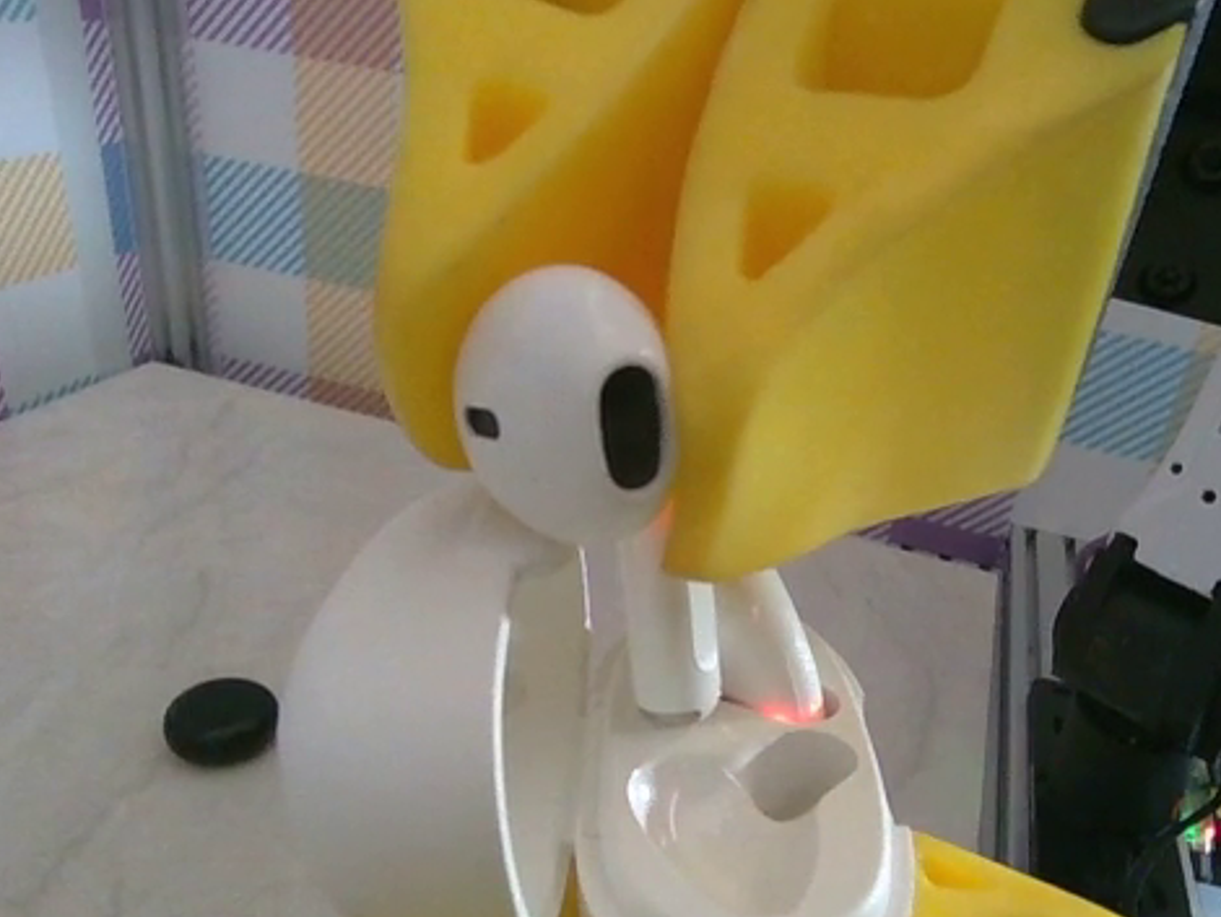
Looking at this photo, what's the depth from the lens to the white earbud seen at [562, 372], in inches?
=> Approximately 2.0 inches
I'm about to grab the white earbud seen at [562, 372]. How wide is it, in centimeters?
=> Approximately 1.2 centimeters
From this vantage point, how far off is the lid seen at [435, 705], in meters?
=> Approximately 0.056 meters
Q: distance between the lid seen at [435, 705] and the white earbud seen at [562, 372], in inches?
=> Approximately 0.8 inches
